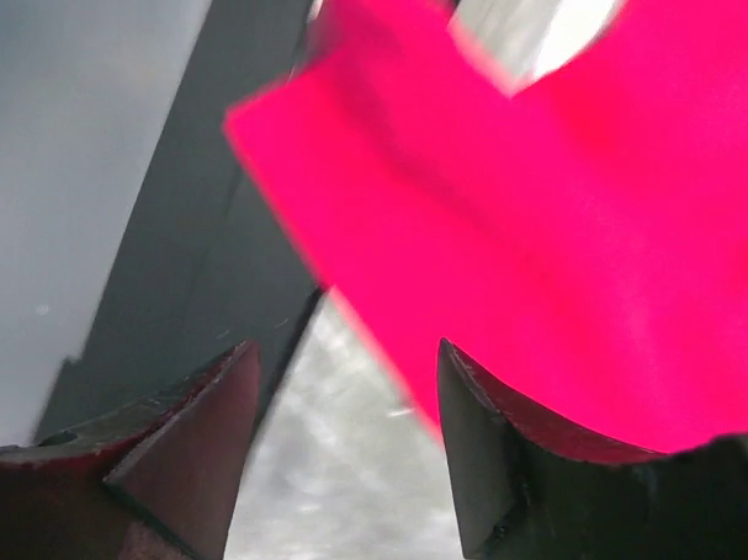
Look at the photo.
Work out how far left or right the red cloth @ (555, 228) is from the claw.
right by 0.113 m
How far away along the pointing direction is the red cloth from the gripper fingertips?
0.123 m
